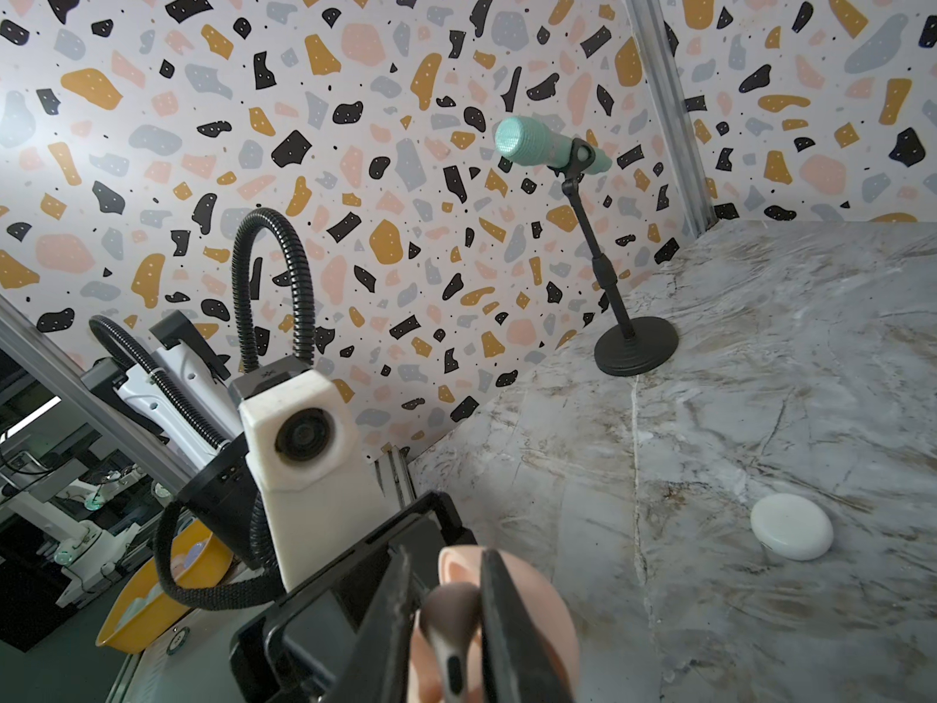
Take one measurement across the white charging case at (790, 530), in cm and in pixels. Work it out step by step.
True size: about 4.7 cm
Edges: (782, 556), (801, 497)
Apparent size = sqrt((801 - 782)^2 + (556 - 497)^2) = 62 px
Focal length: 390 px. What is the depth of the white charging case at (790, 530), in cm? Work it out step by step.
Depth = focal length * true size / apparent size = 390 * 4.7 / 62 = 29.6 cm
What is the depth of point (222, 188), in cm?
57.8
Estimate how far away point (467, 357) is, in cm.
74.1
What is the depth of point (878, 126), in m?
0.490
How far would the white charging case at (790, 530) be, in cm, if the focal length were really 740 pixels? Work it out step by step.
Depth = focal length * true size / apparent size = 740 * 4.7 / 62 = 56.1 cm
